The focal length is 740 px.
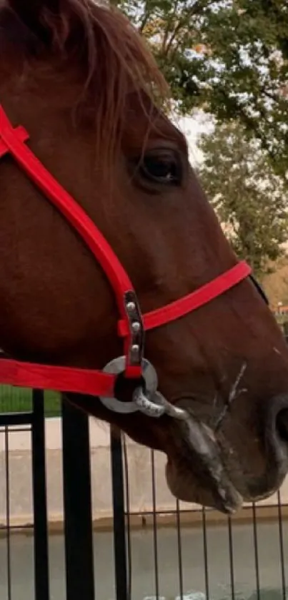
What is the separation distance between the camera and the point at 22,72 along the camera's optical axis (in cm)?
163

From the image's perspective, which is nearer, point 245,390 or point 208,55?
point 245,390

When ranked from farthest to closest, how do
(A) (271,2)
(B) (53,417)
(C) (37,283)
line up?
(A) (271,2) > (B) (53,417) > (C) (37,283)

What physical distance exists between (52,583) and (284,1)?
551 cm

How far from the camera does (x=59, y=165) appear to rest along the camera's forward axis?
1.58 m

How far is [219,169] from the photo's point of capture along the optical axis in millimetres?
20281

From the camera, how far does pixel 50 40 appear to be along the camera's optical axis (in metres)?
1.66

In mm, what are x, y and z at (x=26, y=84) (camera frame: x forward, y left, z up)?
(1619, 258, 475)

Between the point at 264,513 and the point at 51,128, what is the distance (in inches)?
191

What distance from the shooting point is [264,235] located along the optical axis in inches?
826

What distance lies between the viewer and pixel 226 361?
161 centimetres

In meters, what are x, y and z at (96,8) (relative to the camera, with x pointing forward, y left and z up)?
(1.73, 0.11, 0.69)

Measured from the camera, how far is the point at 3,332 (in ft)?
5.24

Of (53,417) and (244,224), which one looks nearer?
(53,417)

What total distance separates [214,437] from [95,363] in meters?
0.31

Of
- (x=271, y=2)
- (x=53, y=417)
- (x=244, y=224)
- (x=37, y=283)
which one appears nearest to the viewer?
(x=37, y=283)

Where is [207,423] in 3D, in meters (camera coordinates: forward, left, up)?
(1.61, -0.14, -0.27)

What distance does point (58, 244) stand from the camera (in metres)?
1.56

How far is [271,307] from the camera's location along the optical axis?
6.13ft

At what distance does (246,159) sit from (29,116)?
1939 centimetres

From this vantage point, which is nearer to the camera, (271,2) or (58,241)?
(58,241)

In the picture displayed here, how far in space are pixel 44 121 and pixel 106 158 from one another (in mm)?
155

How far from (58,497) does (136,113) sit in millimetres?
4388
